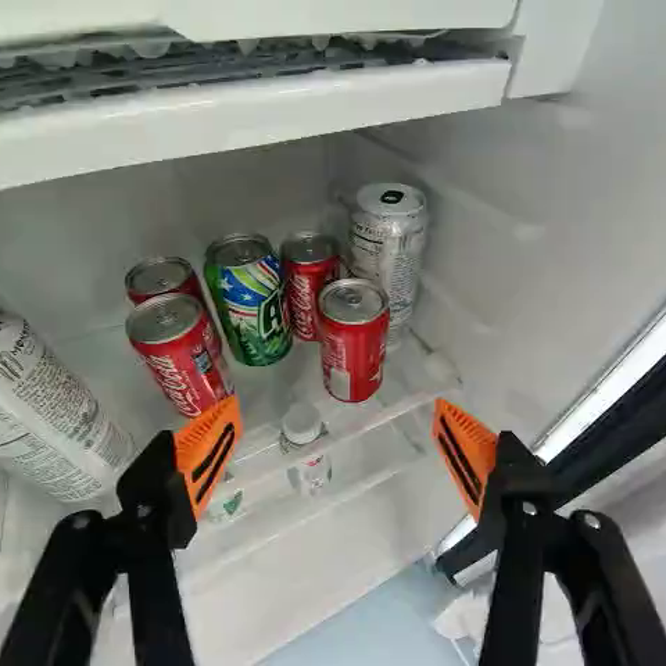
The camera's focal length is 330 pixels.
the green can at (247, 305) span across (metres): 0.056
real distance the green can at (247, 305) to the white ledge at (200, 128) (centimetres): 17.4
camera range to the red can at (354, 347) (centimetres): 25.5
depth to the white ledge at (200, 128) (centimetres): 10.6
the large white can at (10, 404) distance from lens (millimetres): 172
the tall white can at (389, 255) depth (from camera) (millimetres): 262
